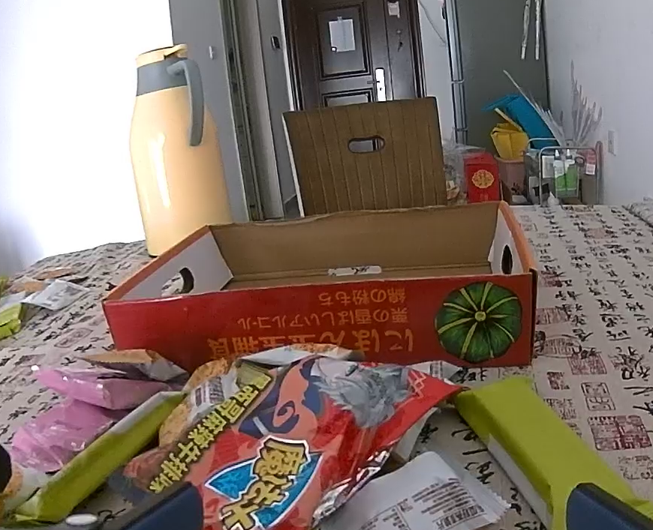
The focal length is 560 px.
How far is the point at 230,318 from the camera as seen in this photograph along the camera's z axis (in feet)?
1.309

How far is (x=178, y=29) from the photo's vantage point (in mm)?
2903

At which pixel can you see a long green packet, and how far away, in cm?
[543, 453], 24.4 cm

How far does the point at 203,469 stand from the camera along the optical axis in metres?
0.236

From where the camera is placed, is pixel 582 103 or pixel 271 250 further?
pixel 582 103

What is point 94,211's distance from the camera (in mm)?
3210

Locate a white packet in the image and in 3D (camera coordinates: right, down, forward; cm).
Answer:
(408, 513), at (3.4, 10.6, 22.2)

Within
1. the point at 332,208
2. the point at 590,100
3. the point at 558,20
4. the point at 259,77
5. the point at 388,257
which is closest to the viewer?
the point at 388,257

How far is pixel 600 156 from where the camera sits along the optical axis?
2.027m

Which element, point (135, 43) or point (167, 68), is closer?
point (167, 68)

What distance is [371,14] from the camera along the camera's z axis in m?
4.719

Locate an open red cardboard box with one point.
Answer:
[326,318]

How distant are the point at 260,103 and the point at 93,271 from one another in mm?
3395

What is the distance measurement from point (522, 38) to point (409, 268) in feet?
9.423

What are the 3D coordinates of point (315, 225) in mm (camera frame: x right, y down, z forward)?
(-12, -43, 604)

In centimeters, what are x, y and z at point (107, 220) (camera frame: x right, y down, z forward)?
(-132.6, -30.6, 321.3)

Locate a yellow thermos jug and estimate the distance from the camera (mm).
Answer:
[176,153], 779 mm

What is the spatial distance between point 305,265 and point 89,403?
31.1 centimetres

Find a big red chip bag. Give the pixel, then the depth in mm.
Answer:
[296,453], 241 mm

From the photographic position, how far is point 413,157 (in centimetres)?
141.6

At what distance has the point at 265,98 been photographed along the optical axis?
3.998 m

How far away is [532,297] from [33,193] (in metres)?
3.570
